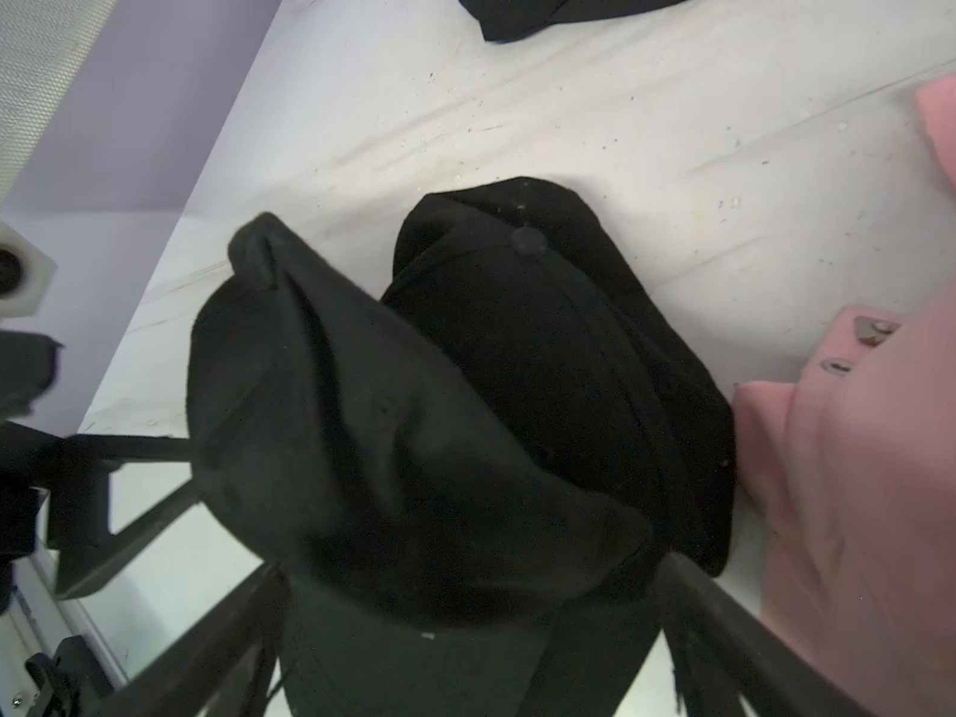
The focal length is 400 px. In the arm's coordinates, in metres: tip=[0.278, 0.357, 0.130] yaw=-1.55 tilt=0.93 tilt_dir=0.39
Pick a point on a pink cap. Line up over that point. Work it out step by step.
Pink cap: at (894, 471)
Spot straight below the gripper: (573, 553)
Offset right in the picture ≈ 0.098 m
Offset up in the picture ≈ 0.024 m
Picture right, in the arm's axes = (cos(yaw), sin(yaw)) = (cos(-1.55), sin(-1.55)) = (0.021, -1.000)
Picture up, in the arm's axes = (-sin(yaw), cos(yaw)) = (1.000, 0.021)
Move = offset right · picture right + offset up · picture up = 0.098 · (0.021, -1.000) + 0.024 · (1.000, 0.021) = (0.026, -0.097) m
New position = tip + move = (0.278, 0.357) + (0.026, -0.097) = (0.304, 0.260) m
Distance to move = √(0.026² + (-0.097)²) = 0.100 m
Lined up to begin with (within 0.02 m)? 0.100 ≥ 0.02, so no
